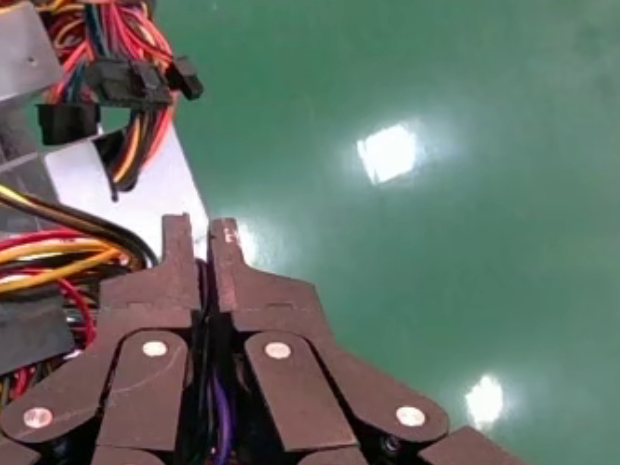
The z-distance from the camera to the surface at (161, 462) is 0.092 metres.
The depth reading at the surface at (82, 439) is 0.099 metres.
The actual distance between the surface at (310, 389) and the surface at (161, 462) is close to 0.025 metres.
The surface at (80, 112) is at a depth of 0.392 metres.
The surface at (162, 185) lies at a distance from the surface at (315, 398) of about 0.305 metres.
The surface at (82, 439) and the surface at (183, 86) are 0.295 metres apart.
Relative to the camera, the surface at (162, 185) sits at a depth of 0.400 metres.
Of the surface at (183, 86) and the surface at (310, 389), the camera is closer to the surface at (310, 389).
